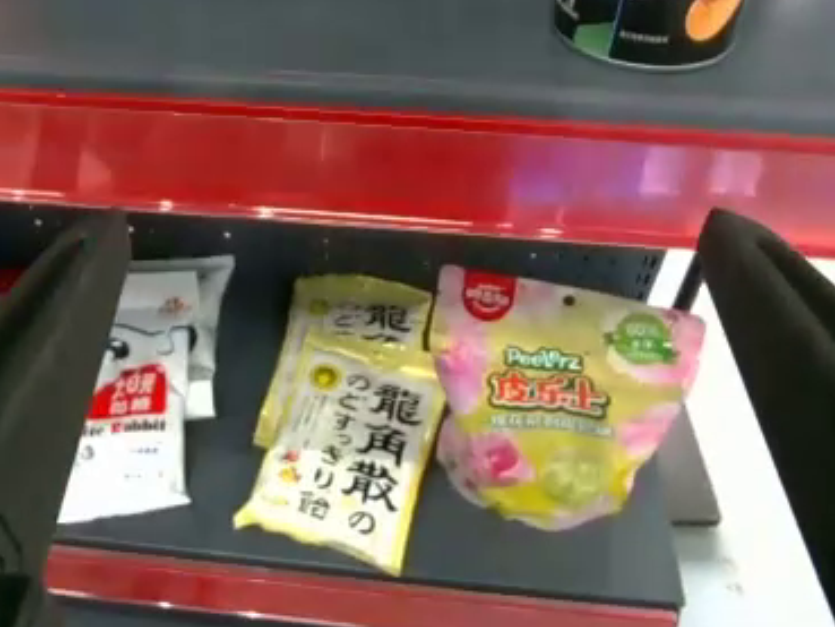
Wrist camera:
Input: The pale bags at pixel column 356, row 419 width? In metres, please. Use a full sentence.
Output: The physical width of the pale bags at pixel column 356, row 419 comes out to 0.121 m.
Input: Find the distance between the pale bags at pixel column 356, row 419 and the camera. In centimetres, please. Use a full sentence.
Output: The camera is separated from the pale bags at pixel column 356, row 419 by 61.8 cm.
